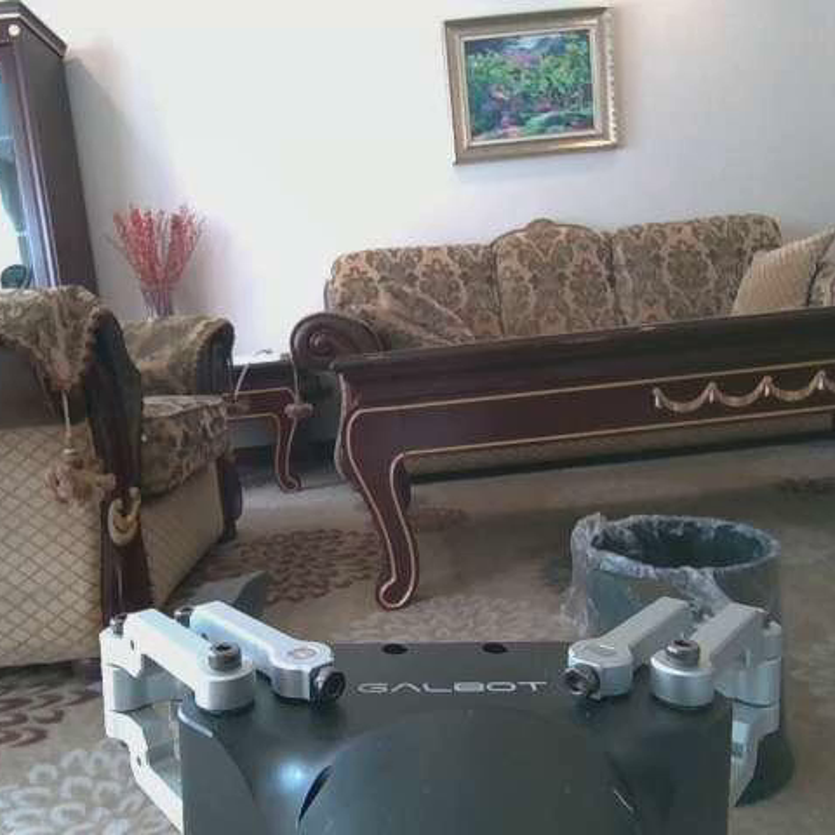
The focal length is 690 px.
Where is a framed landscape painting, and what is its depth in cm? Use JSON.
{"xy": [529, 84], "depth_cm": 322.1}
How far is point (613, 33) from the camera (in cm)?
320.9
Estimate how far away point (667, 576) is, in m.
0.703
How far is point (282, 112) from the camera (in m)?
3.228
